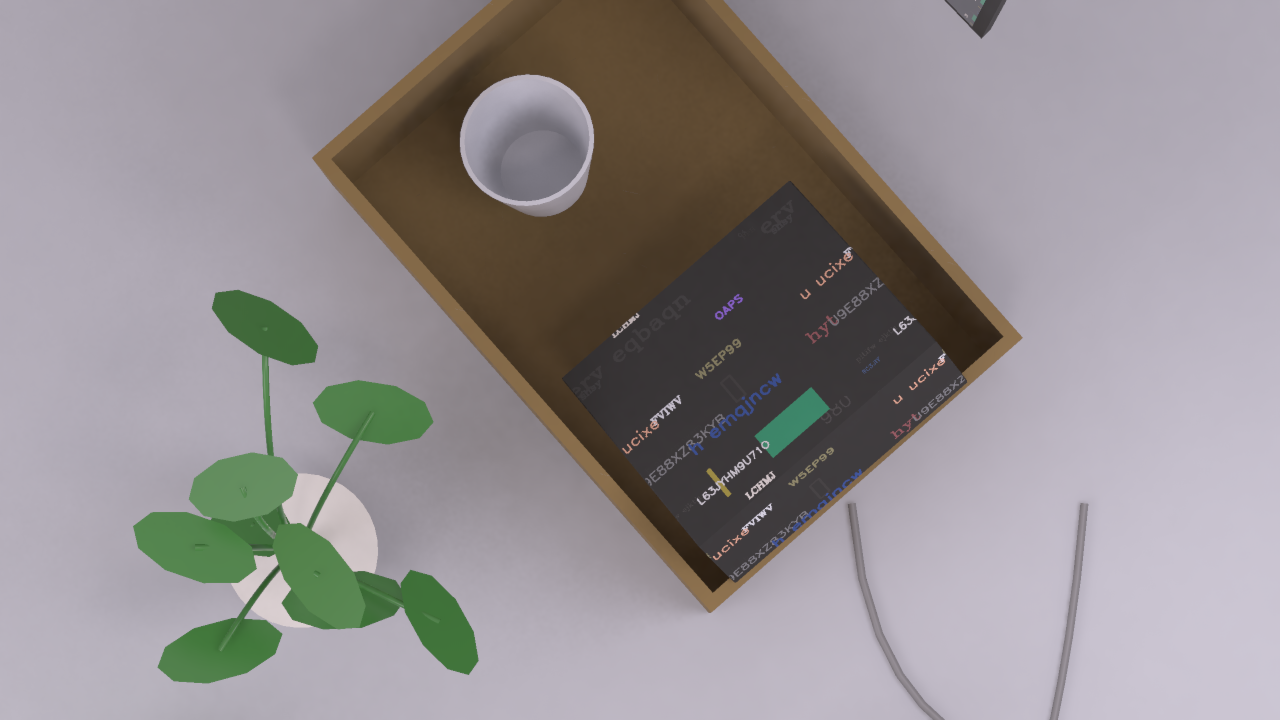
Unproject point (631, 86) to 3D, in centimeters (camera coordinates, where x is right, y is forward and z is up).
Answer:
(-0.6, 290.4, 18.3)

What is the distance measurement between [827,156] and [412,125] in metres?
0.28

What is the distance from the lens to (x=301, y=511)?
110.31 inches

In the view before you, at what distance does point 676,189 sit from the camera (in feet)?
9.51

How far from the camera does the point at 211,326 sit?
289.9 centimetres

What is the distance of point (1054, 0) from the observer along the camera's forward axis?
9.544ft

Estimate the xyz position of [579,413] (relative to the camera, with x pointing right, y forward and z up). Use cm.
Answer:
(-4.0, 289.1, -3.6)

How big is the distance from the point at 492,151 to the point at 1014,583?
44.9 centimetres

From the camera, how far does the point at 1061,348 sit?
2.90 m

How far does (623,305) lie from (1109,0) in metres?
0.38

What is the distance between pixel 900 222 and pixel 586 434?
285 millimetres

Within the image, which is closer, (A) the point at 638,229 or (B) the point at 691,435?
(B) the point at 691,435

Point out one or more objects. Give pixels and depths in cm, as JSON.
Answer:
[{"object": "cup", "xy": [529, 144], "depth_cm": 286.2}]

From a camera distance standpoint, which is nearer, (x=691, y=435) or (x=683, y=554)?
(x=691, y=435)

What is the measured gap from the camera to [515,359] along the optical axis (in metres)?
2.89

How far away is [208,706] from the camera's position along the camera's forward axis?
2.88m

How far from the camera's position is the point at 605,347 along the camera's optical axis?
2763mm
